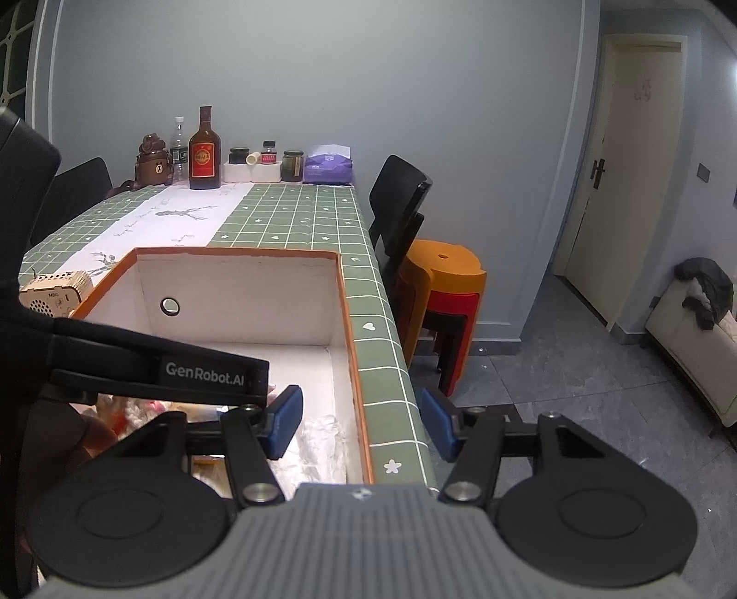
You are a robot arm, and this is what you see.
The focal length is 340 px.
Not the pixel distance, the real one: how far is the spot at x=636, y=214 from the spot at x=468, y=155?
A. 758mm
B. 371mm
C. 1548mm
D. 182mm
C
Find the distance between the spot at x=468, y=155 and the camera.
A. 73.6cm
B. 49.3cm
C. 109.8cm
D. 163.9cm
C
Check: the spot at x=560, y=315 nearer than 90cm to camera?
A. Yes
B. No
B
